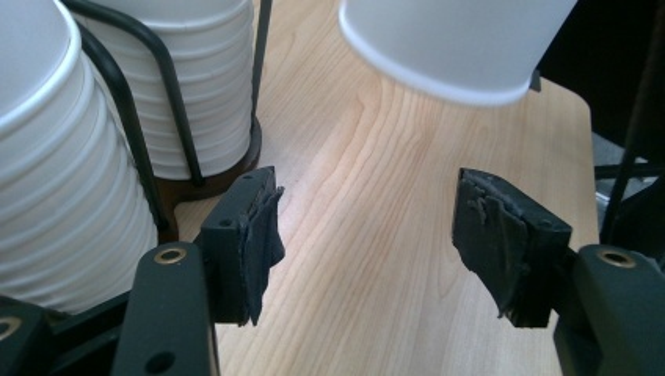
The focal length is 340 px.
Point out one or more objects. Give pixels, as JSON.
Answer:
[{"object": "wire holder", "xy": [170, 94]}]

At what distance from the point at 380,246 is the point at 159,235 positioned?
147 millimetres

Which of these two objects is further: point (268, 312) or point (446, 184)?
point (446, 184)

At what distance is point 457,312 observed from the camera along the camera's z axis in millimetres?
235

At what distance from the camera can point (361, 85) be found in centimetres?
34.7

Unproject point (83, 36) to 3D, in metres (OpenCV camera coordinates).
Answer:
(-0.088, -0.054, 0.119)

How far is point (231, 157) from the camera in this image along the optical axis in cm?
23.5

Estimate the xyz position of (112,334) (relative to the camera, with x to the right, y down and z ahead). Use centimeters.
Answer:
(-4.0, 2.6, 6.1)

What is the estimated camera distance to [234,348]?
192 millimetres

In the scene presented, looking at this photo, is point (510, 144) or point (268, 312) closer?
point (268, 312)

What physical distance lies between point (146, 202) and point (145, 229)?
14 mm

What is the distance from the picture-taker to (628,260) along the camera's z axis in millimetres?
64

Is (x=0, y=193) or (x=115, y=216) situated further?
(x=115, y=216)

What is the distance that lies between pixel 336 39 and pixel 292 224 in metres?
0.240

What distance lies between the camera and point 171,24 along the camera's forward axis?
0.146m

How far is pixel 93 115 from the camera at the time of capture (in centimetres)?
11.5

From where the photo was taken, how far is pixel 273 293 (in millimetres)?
213

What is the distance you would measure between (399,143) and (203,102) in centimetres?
18.5
